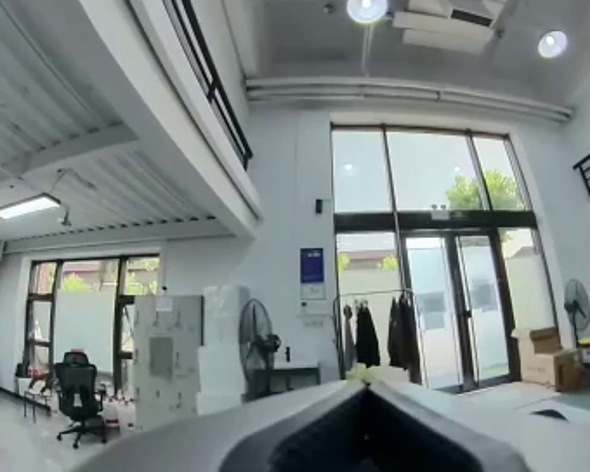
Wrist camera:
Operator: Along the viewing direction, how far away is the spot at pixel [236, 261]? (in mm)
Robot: Roughly 3463 mm.
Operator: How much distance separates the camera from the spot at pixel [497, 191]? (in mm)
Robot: About 3609 mm.
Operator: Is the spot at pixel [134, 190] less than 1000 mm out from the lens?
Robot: nope
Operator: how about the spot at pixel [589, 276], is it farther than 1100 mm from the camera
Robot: yep
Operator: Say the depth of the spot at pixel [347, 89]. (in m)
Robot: Depth: 3.840 m.
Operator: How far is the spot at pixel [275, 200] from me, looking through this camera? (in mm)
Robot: Around 3690 mm.
